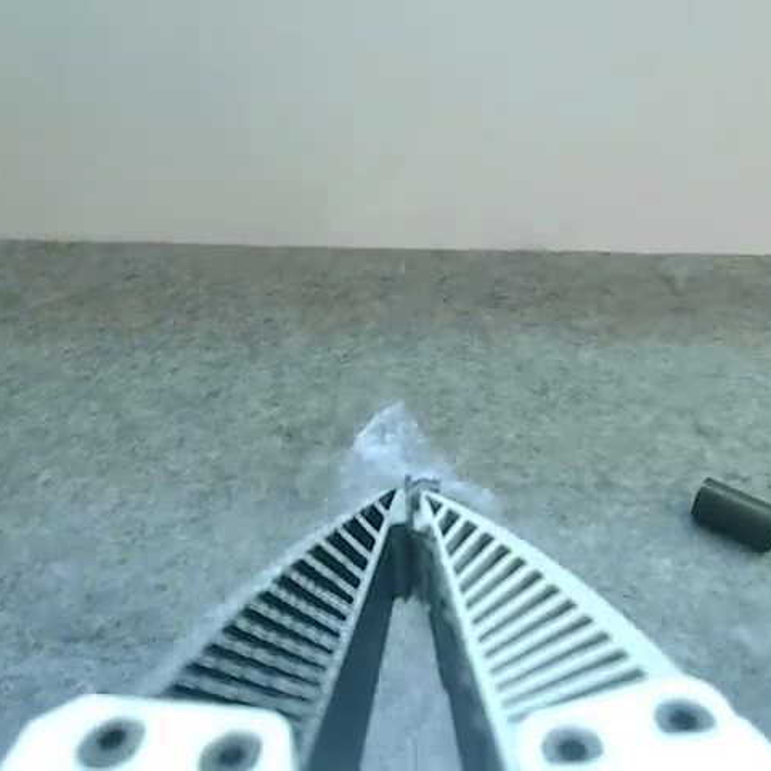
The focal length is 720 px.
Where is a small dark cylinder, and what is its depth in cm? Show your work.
Pixel: (725, 509)
Edges: (727, 536), (746, 495)
Span in the image = √((746 - 727)² + (536 - 495)²) = 45 px
Physical span ≈ 1.8 cm
Depth = focal length · physical span / span in the image = 720 · 1.8 / 45 = 28.8 cm
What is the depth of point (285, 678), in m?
0.087
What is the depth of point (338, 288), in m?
0.455
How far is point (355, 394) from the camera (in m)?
0.375
